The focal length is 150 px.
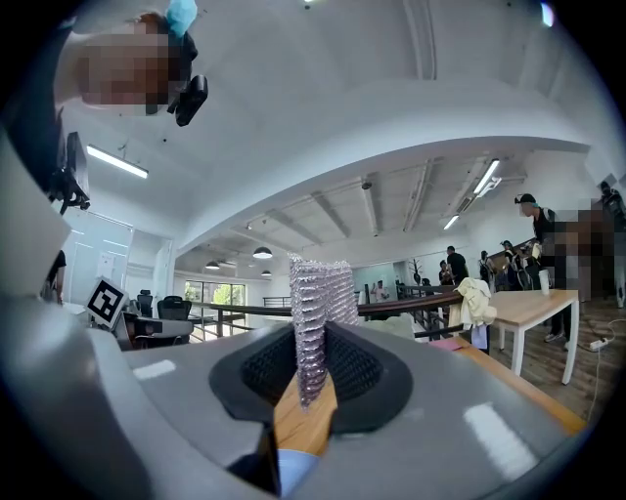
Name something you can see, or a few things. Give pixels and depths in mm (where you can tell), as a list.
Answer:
- scrubber [315, 317]: 96 mm
- plate [294, 470]

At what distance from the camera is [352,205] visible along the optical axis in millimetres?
3827

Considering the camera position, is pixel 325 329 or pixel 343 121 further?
pixel 343 121

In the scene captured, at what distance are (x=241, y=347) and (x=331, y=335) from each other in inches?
2.28

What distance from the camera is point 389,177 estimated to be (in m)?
2.81

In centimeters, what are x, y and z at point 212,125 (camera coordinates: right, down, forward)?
(-161.8, -200.0, 168.4)

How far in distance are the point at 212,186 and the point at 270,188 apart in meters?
1.92

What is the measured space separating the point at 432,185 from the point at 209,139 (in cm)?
472.4

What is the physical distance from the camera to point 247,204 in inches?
67.47

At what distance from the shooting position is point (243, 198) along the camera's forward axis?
1818 millimetres

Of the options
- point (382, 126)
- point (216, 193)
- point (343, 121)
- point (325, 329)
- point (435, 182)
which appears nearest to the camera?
point (325, 329)

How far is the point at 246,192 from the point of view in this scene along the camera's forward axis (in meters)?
1.82

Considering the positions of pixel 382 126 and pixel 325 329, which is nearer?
pixel 325 329

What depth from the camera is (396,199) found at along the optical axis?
136.81 inches

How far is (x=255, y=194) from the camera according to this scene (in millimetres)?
1701

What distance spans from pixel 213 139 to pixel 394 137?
8.956 feet

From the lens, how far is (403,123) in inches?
41.54

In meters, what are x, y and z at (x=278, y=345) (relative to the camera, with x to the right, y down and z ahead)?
(-0.020, 0.056, 0.076)
